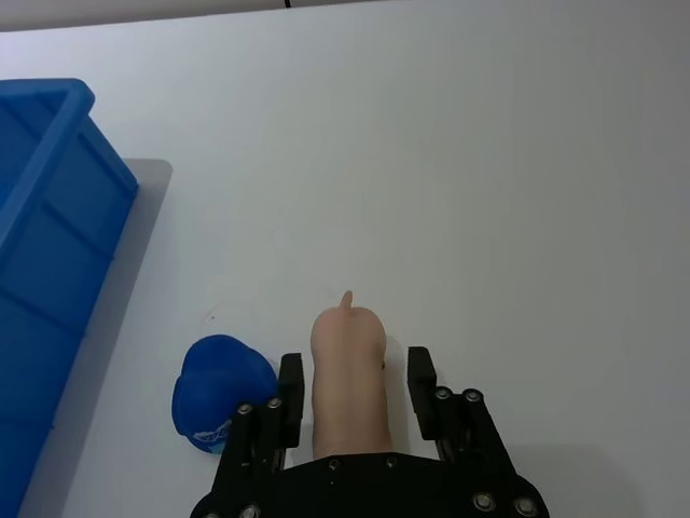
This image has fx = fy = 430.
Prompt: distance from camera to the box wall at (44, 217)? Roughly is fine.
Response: approx. 20 centimeters

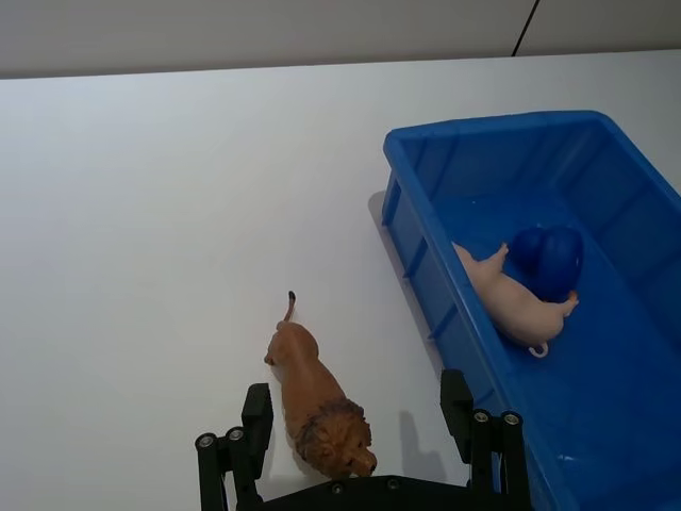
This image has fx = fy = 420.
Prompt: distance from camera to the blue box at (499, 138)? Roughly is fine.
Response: approx. 28 centimeters

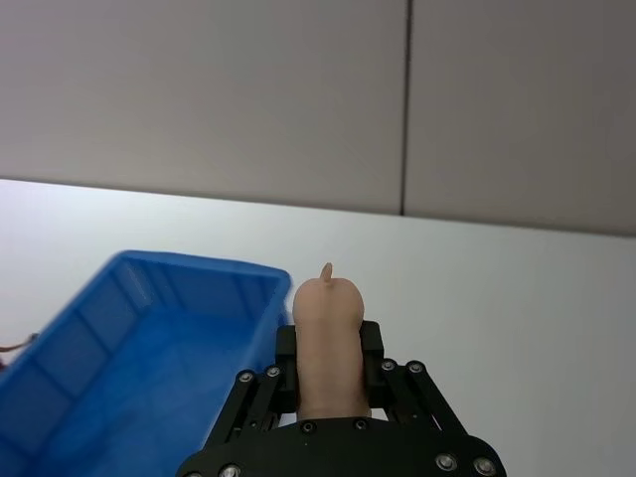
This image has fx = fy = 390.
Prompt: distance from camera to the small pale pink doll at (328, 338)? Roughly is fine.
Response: approx. 16 centimeters

